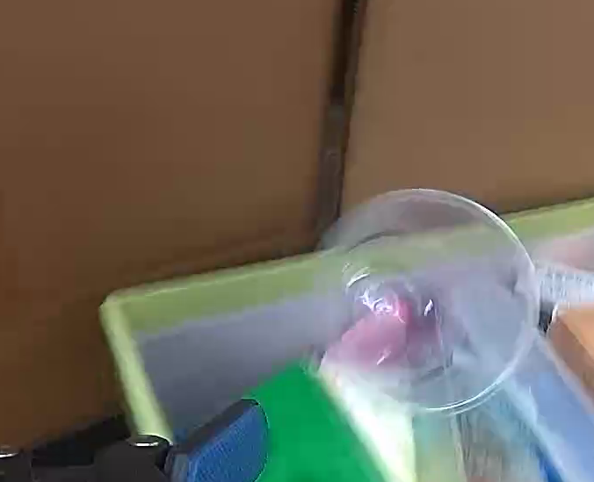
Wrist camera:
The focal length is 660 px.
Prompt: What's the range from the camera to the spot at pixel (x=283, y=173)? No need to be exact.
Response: 26 cm

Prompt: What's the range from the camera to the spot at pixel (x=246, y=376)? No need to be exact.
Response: 27 cm

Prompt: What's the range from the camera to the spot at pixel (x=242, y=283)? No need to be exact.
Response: 25 cm

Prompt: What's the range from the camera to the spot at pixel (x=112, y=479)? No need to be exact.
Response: 9 cm

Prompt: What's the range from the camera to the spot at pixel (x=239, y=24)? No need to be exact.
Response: 22 cm

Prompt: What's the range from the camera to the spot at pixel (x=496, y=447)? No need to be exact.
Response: 20 cm

